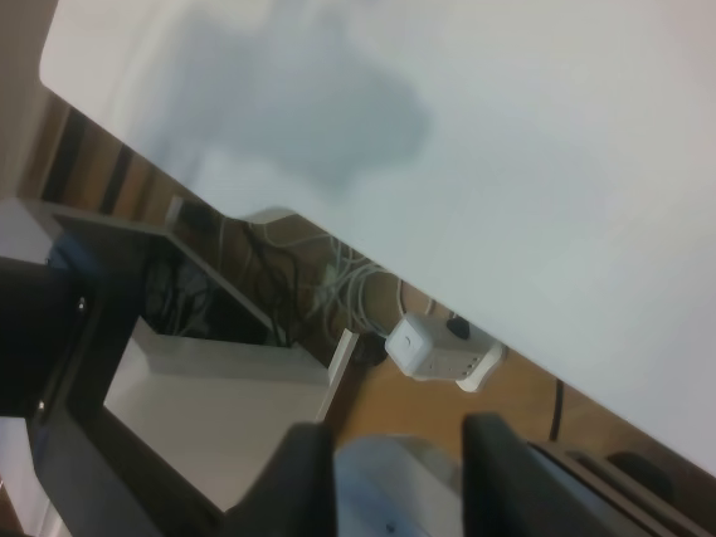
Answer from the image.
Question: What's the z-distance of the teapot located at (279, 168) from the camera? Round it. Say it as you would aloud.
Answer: not in frame

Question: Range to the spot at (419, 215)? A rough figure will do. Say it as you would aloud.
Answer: three hundred thirty-seven millimetres

